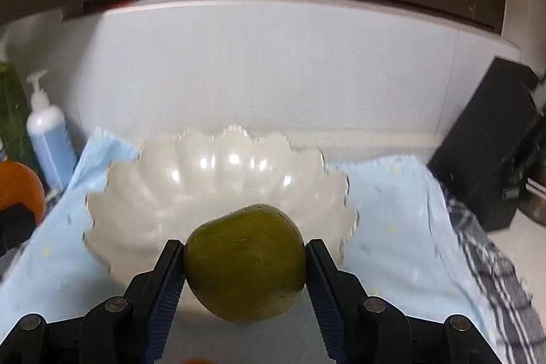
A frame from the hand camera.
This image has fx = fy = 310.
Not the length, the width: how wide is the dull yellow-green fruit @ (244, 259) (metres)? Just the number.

0.043

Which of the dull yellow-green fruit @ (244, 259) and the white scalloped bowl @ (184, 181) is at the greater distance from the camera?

white scalloped bowl

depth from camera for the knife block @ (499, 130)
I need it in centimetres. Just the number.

28.1

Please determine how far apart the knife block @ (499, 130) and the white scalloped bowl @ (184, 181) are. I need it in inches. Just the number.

16.7

